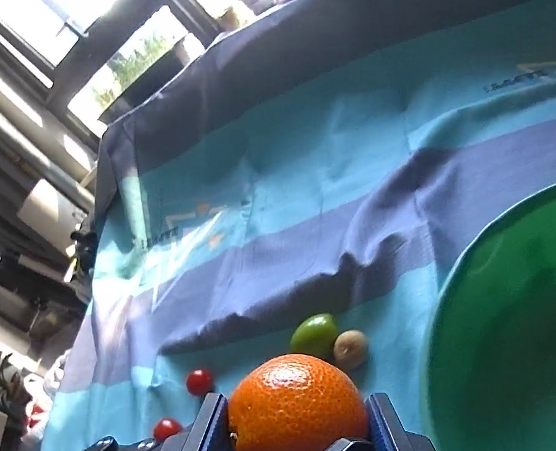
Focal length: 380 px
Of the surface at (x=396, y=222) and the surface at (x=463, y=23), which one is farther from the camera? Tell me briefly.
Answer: The surface at (x=463, y=23).
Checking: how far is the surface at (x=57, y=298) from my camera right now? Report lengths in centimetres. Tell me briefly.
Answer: 135.9 cm or so.
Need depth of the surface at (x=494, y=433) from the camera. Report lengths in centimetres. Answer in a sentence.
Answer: The surface at (x=494, y=433) sits about 15.8 cm away.
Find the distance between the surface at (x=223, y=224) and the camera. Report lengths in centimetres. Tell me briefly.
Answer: Looks like 55.4 cm.
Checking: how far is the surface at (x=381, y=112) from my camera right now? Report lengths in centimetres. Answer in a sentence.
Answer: It's roughly 48.2 cm from the lens.
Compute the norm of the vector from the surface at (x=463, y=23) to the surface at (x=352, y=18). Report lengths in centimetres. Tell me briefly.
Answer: 16.0 cm
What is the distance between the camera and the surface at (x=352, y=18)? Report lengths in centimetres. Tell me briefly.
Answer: Approximately 50.2 cm.
